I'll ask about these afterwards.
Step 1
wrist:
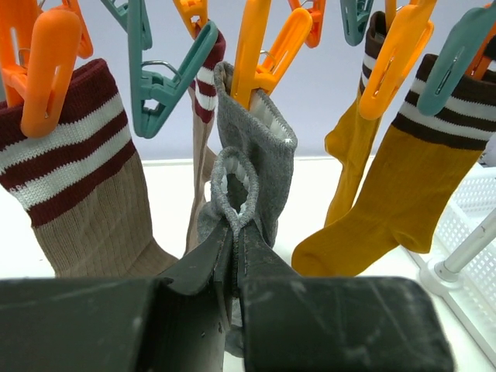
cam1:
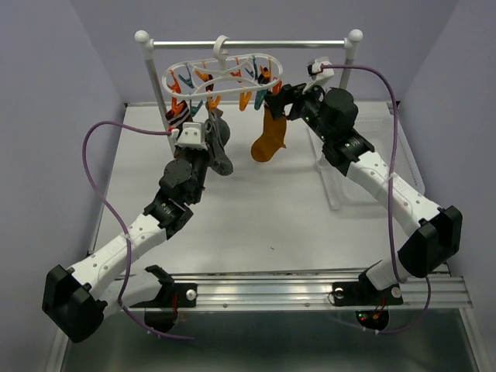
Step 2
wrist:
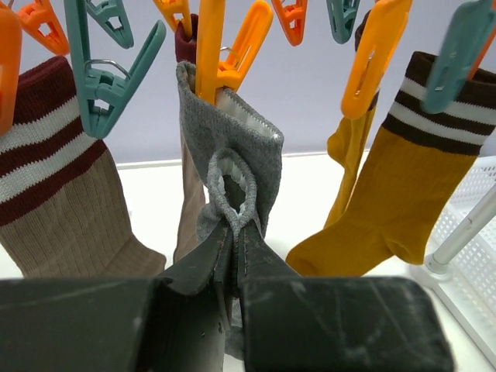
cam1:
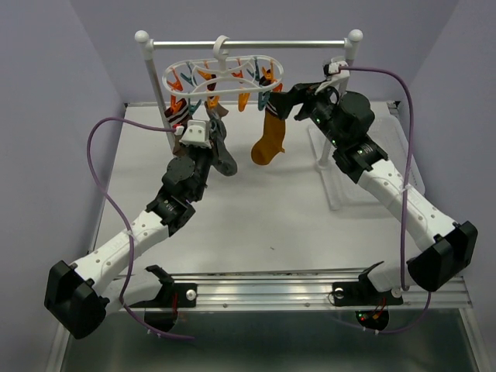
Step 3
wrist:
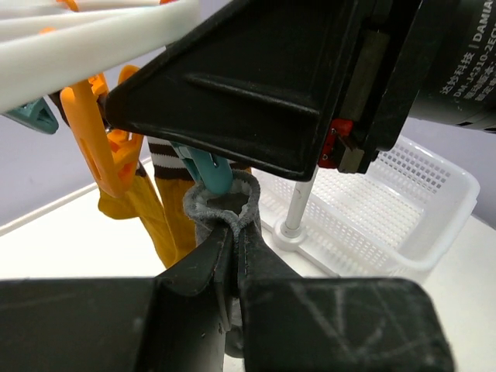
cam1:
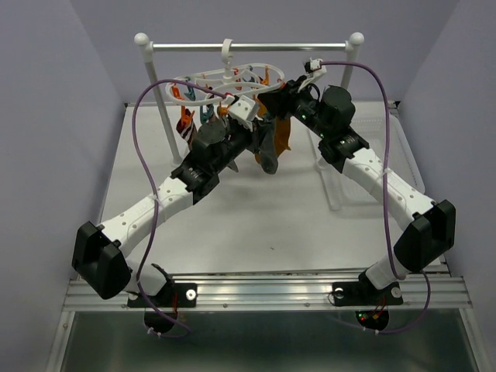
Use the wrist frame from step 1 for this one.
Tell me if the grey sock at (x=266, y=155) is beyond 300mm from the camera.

No

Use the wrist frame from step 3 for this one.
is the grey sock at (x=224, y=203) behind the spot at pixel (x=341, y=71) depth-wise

Yes

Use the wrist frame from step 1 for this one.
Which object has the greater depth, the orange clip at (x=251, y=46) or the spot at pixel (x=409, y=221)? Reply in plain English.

It's the spot at pixel (x=409, y=221).

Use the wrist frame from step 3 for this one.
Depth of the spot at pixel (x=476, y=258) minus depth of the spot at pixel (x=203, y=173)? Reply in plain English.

Roughly 406mm farther from the camera.

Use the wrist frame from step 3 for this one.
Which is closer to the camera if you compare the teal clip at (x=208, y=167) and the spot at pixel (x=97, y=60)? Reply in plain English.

That would be the spot at pixel (x=97, y=60).

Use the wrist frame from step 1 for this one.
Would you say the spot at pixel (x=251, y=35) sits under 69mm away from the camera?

No

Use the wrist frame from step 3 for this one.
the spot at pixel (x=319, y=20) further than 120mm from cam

No

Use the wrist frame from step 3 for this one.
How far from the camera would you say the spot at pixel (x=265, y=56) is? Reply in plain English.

98mm, roughly.

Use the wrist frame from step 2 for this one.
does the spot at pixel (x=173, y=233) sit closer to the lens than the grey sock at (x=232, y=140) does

No

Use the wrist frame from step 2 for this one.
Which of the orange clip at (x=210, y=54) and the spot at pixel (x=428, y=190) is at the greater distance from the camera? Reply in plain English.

The farther one is the spot at pixel (x=428, y=190).

